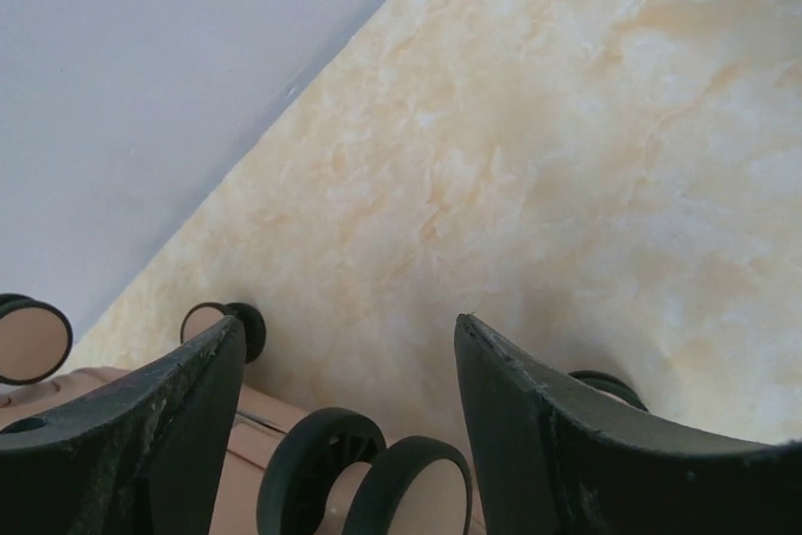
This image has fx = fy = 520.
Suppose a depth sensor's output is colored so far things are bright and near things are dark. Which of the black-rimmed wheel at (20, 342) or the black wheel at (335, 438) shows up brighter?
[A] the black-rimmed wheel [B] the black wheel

A

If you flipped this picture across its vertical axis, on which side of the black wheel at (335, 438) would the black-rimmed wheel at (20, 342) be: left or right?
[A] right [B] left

A

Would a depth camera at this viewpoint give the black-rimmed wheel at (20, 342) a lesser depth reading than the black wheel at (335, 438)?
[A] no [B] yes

A

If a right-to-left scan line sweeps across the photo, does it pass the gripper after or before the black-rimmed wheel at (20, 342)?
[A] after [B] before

B

